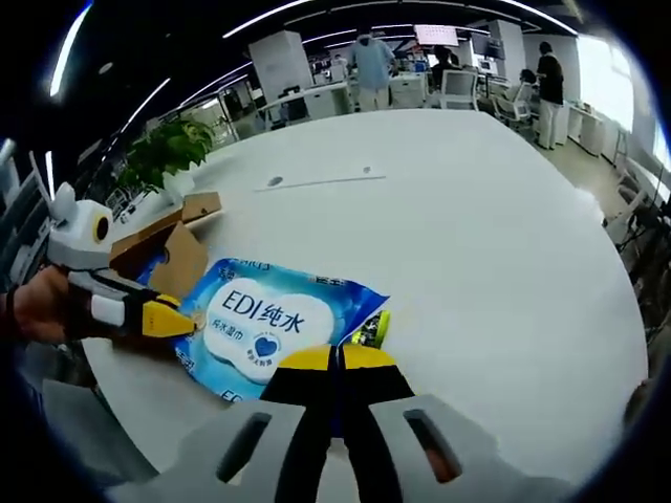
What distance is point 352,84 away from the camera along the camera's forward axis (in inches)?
84.21

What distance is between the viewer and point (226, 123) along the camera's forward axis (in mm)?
4449

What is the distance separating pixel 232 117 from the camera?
4.557m

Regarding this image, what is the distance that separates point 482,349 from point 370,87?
8.707 feet

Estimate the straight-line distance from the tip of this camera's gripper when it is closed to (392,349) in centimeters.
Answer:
7.8

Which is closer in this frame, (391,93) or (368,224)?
(368,224)

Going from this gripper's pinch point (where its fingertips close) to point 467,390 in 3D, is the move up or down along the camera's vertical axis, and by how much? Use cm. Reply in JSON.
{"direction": "down", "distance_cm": 6.6}

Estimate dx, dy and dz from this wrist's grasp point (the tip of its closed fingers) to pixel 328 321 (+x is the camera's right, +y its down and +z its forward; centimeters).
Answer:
(-1.6, -1.0, 0.4)

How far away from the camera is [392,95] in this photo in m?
2.169

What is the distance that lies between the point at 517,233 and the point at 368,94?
2561 millimetres

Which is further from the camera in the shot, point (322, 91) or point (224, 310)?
point (322, 91)

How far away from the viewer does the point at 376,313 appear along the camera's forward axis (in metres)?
0.207

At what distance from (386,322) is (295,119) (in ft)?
15.161

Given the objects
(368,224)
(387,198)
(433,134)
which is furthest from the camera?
(433,134)

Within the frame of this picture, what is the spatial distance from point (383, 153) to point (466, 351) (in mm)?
436

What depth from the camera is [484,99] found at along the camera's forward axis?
5.985 feet

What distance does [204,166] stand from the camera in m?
0.874

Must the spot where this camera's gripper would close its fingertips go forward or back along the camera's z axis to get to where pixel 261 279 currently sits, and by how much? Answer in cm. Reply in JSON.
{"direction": "forward", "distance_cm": 3.9}

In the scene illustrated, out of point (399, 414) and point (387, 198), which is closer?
point (399, 414)

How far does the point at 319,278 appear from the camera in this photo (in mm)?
153

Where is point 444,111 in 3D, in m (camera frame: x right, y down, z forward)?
(0.428, -0.545, 0.681)

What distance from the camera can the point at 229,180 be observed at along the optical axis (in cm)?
59.4

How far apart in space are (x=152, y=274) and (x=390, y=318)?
28.3 centimetres

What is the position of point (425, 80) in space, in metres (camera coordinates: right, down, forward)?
(1.082, -2.057, 1.958)

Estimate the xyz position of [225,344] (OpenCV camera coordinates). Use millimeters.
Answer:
(-77, 67, 130)

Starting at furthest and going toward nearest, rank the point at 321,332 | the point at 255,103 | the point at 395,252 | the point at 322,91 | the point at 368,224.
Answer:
1. the point at 255,103
2. the point at 322,91
3. the point at 368,224
4. the point at 395,252
5. the point at 321,332

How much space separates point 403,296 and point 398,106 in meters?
2.817
